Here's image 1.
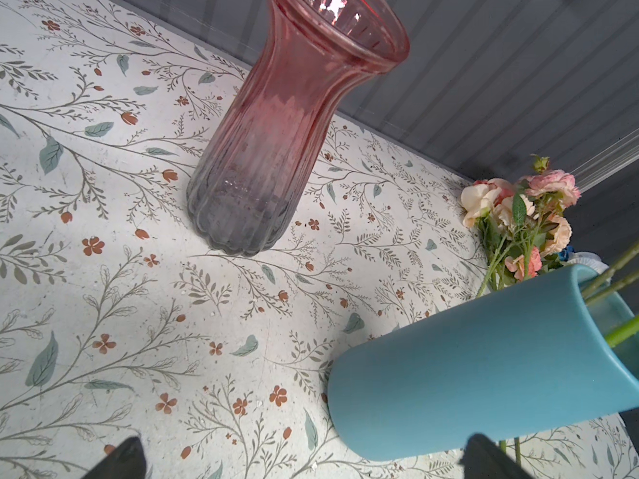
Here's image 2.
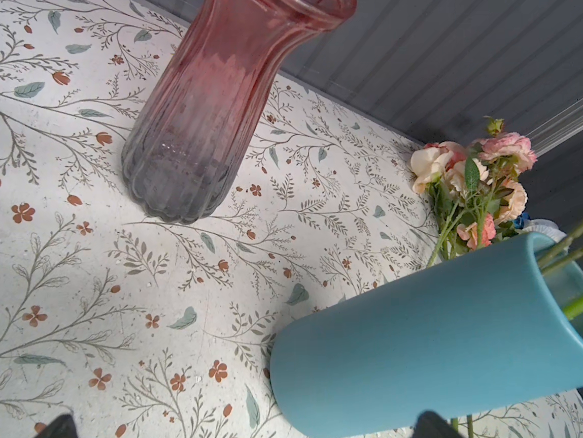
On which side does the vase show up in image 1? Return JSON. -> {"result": "right"}
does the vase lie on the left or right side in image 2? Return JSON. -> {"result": "right"}
